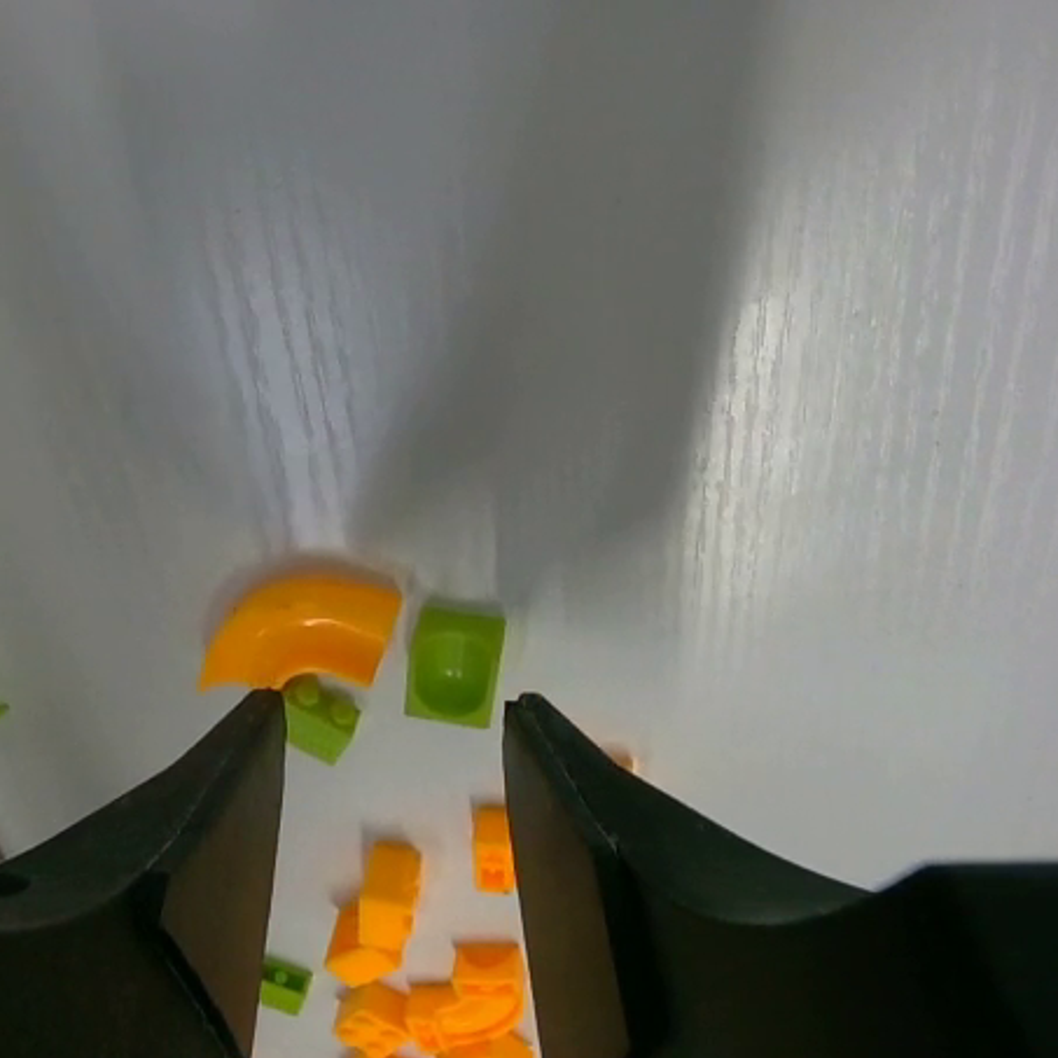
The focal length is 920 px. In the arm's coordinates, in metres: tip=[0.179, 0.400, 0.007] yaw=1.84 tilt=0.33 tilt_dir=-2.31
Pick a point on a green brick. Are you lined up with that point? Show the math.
Green brick: at (456, 659)
Spot straight below the gripper: (411, 637)
Error right in the image ≈ 0.008 m
Error up in the image ≈ -0.003 m
Image right, in the arm's axes = (cos(yaw), sin(yaw)) = (cos(1.84), sin(1.84)) = (-0.266, 0.964)
Image up, in the arm's axes = (-sin(yaw), cos(yaw)) = (-0.964, -0.266)
Move = error right * image right + error up * image up = 0.008 * (-0.266, 0.964) + (-0.003) * (-0.964, -0.266) = (0.001, 0.009) m
Target = tip + move = (0.179, 0.400) + (0.001, 0.009) = (0.180, 0.409) m
Distance to move = sqrt(0.001^2 + 0.009^2) = 0.009 m
Lined up (within 0.02 m)? 0.009 < 0.02, so yes
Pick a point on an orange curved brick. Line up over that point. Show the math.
Orange curved brick: at (302, 627)
Spot straight below the gripper: (411, 637)
Error right in the image ≈ -0.021 m
Error up in the image ≈ 0.000 m
Image right, in the arm's axes = (cos(yaw), sin(yaw)) = (cos(1.84), sin(1.84)) = (-0.266, 0.964)
Image up, in the arm's axes = (-sin(yaw), cos(yaw)) = (-0.964, -0.266)
Move = error right * image right + error up * image up = -0.021 * (-0.266, 0.964) + 0.000 * (-0.964, -0.266) = (0.006, -0.020) m
Target = tip + move = (0.179, 0.400) + (0.006, -0.020) = (0.185, 0.380) m
Distance to move = sqrt(0.006^2 + (-0.020)^2) = 0.021 m
Lined up to begin with (within 0.02 m)? 0.021 >= 0.02, so no
